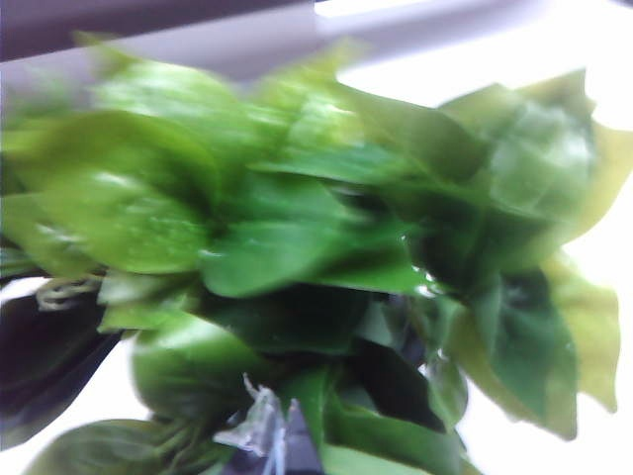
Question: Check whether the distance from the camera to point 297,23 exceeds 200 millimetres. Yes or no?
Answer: yes

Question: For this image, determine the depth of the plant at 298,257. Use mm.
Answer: Estimated at 120 millimetres.

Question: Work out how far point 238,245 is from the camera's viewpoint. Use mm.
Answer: Approximately 138 millimetres.

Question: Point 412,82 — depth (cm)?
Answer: Looks like 52.9 centimetres.

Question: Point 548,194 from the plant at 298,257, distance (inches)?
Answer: ~4.0 inches

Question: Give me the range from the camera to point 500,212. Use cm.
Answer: Looks like 15.4 centimetres.

